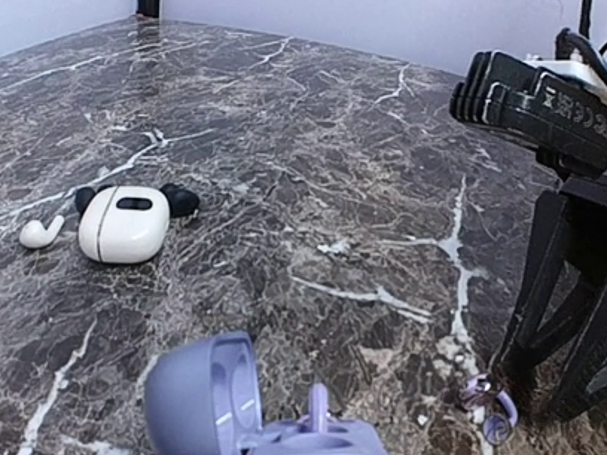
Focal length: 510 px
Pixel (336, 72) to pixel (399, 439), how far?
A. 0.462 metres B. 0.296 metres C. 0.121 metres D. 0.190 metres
A.
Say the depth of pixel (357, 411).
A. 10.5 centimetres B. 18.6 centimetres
B.
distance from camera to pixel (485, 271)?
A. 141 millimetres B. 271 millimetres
B.
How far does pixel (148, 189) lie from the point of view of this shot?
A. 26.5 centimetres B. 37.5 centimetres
A.
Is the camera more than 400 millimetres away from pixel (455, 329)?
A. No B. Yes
A.
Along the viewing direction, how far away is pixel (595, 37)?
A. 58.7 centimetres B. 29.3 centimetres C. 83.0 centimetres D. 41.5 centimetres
A.
